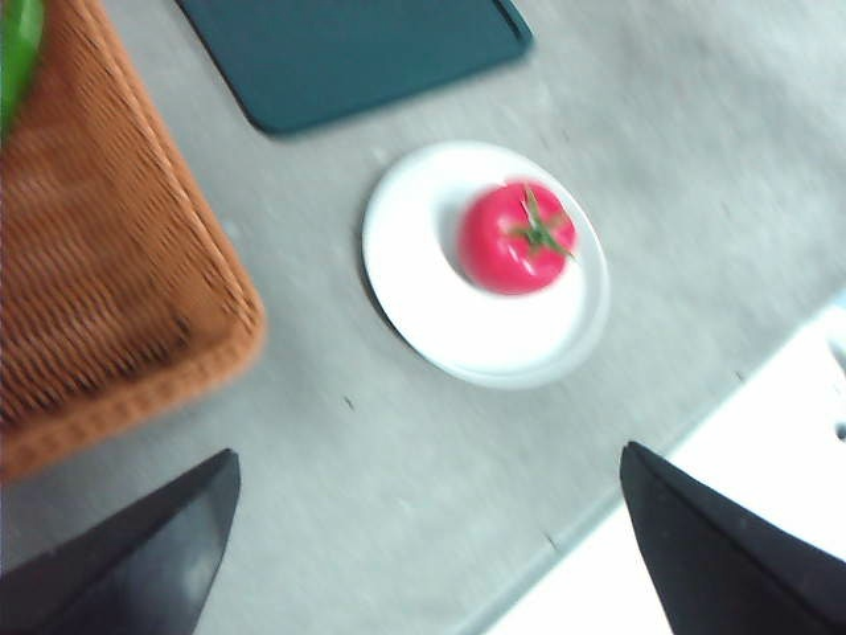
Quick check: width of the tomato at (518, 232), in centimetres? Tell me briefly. 8.0 centimeters or so.
